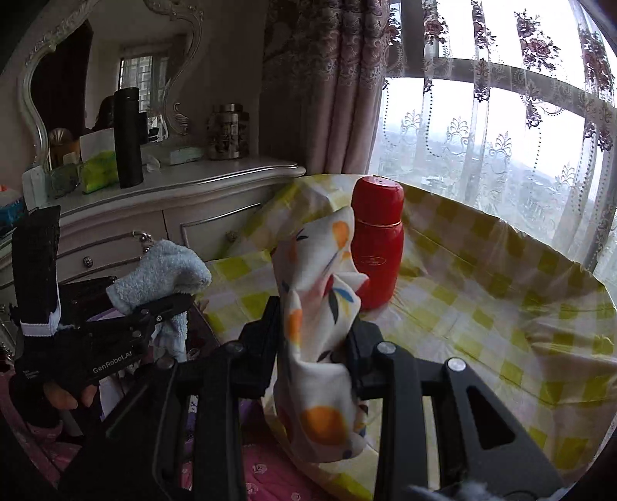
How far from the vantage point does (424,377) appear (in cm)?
6.4

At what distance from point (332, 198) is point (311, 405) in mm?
530

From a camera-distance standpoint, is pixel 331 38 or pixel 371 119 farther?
pixel 371 119

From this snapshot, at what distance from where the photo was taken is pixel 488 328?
14.47 inches

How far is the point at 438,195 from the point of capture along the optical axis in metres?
0.594

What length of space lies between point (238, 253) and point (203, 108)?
24.77 inches

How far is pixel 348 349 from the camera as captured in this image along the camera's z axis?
0.084 m

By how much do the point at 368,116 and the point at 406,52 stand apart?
332 mm

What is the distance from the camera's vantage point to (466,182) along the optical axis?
55.0cm

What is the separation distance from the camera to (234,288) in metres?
0.445

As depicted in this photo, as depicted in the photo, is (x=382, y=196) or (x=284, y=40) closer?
(x=382, y=196)

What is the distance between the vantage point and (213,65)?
0.668 m

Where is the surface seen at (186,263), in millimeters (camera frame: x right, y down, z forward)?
(-95, 17, 161)

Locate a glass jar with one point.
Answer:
(228, 131)

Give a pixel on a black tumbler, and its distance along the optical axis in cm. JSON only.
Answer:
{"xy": [128, 137], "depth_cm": 36.4}

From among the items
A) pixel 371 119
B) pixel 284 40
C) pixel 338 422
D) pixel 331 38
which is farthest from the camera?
pixel 284 40

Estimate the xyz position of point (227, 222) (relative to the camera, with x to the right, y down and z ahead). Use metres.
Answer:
(-0.199, -0.044, 0.536)

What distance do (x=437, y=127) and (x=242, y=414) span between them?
0.787 m

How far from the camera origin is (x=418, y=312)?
1.381 ft
